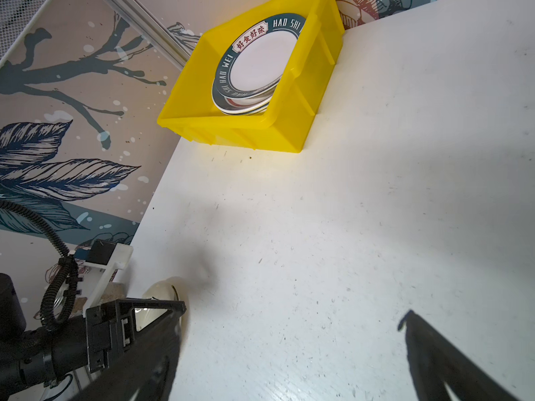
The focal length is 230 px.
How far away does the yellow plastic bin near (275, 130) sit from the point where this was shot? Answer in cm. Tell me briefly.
31.0 centimeters or so.

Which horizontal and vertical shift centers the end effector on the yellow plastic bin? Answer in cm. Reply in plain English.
2.1 centimeters to the left and 2.5 centimeters up in the gripper's own frame.

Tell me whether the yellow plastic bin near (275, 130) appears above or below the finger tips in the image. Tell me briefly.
The yellow plastic bin near (275, 130) appears above the finger tips in the image.

